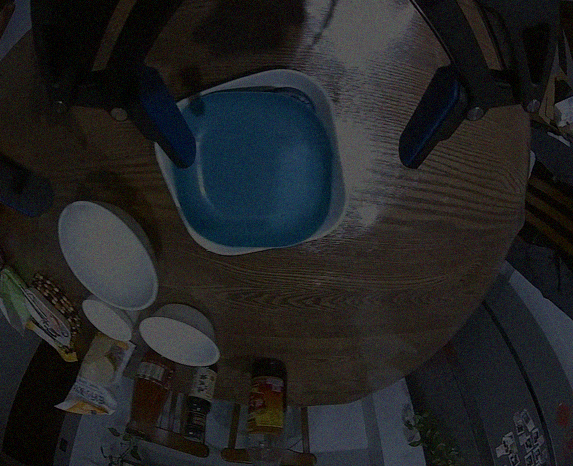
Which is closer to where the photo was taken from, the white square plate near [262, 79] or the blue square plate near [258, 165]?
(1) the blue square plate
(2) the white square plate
(2) the white square plate
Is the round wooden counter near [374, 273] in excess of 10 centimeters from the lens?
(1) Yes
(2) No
(1) Yes
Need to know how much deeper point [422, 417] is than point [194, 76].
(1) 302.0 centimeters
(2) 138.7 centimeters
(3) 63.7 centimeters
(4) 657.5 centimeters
(3) 63.7 centimeters
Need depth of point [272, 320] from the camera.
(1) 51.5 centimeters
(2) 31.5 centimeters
(2) 31.5 centimeters
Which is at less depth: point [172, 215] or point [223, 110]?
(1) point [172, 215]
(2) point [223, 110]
(2) point [223, 110]
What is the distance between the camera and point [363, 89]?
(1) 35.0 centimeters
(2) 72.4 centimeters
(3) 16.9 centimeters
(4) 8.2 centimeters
(3) 16.9 centimeters
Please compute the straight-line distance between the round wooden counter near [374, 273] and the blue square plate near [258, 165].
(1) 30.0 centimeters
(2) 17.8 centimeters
(2) 17.8 centimeters
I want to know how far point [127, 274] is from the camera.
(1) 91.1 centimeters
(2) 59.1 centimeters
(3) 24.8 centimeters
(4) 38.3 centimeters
(3) 24.8 centimeters
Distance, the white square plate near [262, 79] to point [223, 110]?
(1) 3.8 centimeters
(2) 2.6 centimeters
(1) 3.8 centimeters
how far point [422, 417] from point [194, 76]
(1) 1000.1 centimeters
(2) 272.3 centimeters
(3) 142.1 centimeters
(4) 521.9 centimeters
(3) 142.1 centimeters
